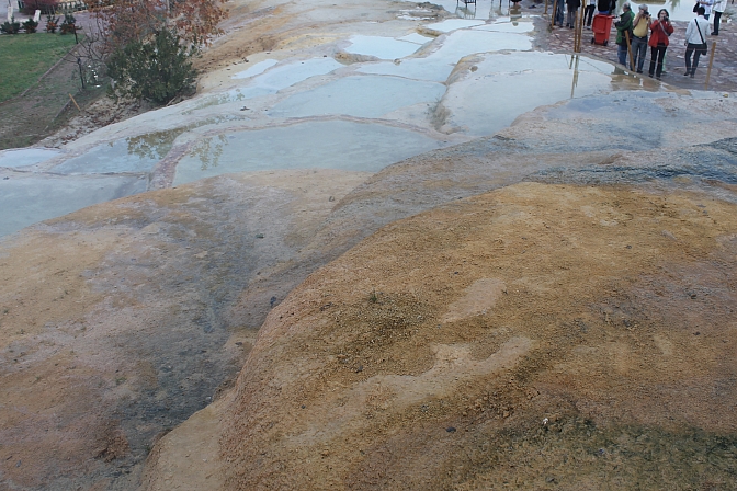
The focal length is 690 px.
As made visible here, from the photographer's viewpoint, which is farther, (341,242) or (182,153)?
(182,153)

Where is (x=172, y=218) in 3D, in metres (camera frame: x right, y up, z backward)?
(-2.26, 0.31, -7.96)

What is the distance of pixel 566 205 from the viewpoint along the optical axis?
6183mm

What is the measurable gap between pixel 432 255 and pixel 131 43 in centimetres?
1454

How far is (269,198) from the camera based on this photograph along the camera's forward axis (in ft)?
26.9

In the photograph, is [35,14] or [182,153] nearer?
[182,153]

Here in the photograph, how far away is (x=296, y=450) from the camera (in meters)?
3.69

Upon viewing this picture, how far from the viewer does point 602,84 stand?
478 inches

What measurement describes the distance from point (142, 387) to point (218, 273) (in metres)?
1.82

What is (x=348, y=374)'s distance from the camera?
4.17 m

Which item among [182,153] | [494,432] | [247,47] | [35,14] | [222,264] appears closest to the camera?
[494,432]

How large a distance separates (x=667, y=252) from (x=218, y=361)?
3.62m

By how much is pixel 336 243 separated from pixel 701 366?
345 cm

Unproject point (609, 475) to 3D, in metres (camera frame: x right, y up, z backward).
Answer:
(1.14, -1.08, -3.27)

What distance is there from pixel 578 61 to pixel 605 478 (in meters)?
12.2

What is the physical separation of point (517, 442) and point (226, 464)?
1596mm

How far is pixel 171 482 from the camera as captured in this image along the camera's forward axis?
3.84 m

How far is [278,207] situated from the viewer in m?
7.98

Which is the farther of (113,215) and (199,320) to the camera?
(113,215)

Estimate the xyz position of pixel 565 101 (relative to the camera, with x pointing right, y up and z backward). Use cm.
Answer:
(318, 233, -1107)

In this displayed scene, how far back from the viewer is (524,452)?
3.45 metres

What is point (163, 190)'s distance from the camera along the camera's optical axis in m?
8.79

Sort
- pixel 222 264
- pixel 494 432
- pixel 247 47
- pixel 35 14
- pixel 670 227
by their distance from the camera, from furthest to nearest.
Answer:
1. pixel 35 14
2. pixel 247 47
3. pixel 222 264
4. pixel 670 227
5. pixel 494 432
